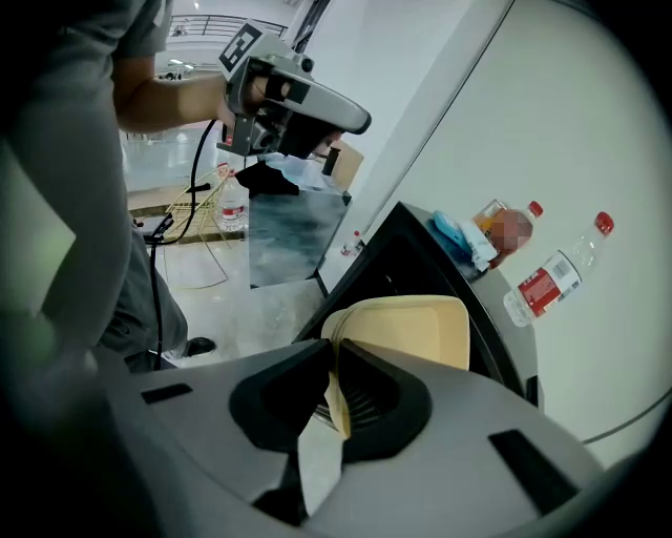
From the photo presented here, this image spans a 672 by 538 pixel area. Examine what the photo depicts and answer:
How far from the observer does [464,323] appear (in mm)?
152

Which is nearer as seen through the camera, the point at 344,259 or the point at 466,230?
the point at 466,230

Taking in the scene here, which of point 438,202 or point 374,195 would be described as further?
point 374,195

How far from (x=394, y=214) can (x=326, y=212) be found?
65.0cm

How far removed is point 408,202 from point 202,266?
1539 mm

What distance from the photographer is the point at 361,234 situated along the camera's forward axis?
1.153 m

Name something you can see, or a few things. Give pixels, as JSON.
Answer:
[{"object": "black mini fridge", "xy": [404, 257]}, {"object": "beige lidded container", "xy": [412, 329]}, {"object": "water bottle", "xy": [551, 276]}]

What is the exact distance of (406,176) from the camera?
2.652ft

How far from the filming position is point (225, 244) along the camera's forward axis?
48.86 inches

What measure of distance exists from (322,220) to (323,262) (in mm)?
444

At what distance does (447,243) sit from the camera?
218 mm

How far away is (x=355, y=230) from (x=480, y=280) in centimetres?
93.0

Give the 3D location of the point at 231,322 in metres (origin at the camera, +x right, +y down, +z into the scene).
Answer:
(-0.709, 0.372, 0.924)

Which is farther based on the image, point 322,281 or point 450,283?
point 322,281

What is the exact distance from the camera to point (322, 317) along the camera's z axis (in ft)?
1.731

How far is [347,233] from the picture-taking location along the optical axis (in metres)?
1.068

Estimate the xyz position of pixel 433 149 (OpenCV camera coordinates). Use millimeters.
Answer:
(500, -609, 643)

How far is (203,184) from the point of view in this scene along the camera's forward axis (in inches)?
50.25
